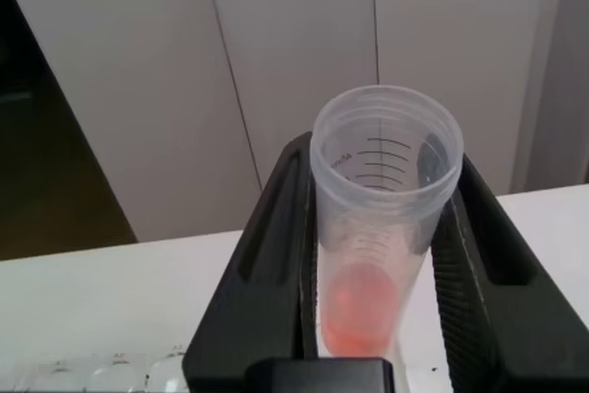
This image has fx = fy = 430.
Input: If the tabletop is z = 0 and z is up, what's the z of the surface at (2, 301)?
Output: 0.0 inches.
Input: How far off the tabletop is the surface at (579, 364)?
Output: 9.4 inches.
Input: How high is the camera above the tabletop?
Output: 11.9 inches.
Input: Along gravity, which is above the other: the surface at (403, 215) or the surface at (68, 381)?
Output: The surface at (403, 215).
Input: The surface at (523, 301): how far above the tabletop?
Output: 9.4 inches.
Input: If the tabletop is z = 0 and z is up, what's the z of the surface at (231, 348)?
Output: 9.6 inches.
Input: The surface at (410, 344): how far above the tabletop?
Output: 0.0 inches.
